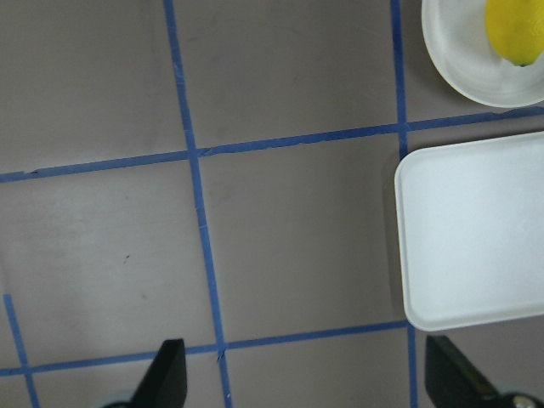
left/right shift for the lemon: Right by 21.4 cm
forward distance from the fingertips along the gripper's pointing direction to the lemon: 23.3 cm
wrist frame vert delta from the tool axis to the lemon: Up by 20.5 cm
